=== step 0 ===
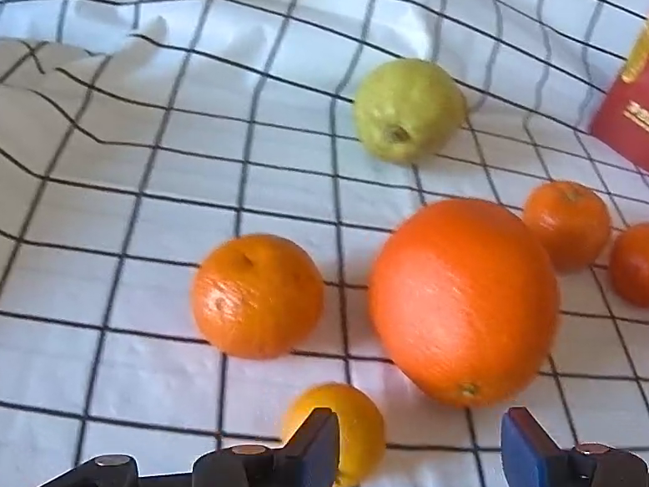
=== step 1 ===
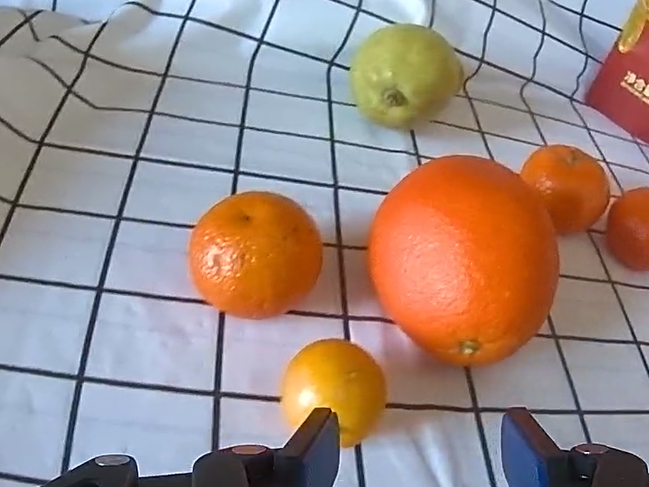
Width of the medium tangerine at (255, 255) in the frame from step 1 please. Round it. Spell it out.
five centimetres
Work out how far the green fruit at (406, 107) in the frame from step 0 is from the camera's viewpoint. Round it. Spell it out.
thirty-one centimetres
